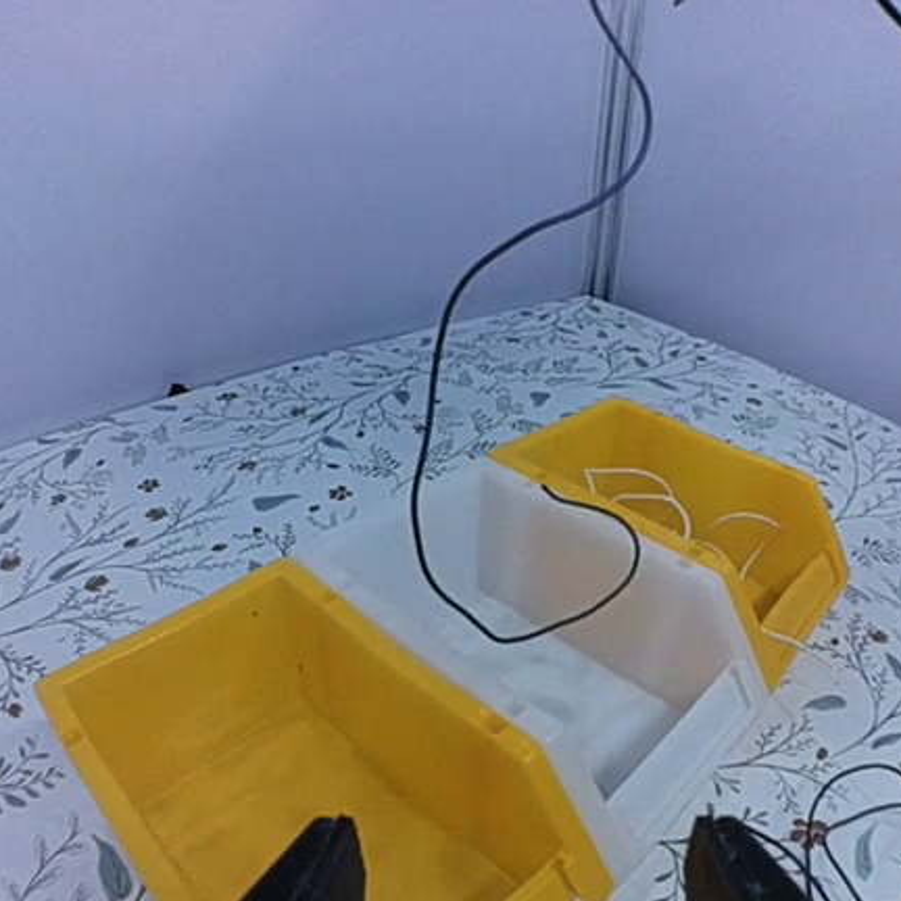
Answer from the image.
Input: If the yellow plastic bin at (259, 714) were pushed to the left in the image, would it end up nearer the photo's centre?
Output: no
Input: Swinging the camera to the right, is the yellow plastic bin at (259, 714) lost from view later or earlier than the middle of the current shot?
Output: earlier
